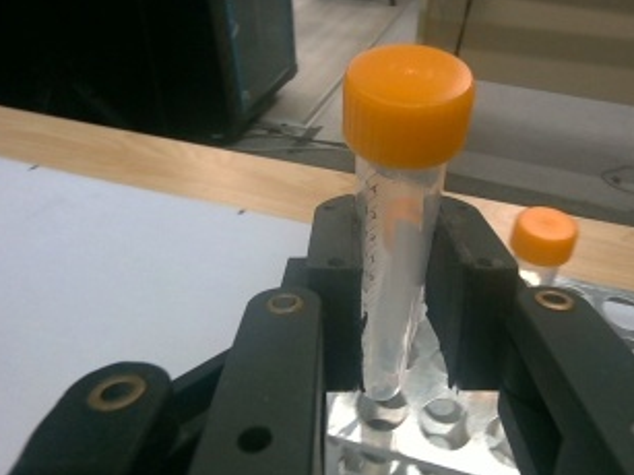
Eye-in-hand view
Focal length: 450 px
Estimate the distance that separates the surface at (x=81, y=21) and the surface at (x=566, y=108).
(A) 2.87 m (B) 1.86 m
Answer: B
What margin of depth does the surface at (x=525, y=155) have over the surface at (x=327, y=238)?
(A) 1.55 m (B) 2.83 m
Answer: A
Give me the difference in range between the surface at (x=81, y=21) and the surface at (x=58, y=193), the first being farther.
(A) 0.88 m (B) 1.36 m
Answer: A
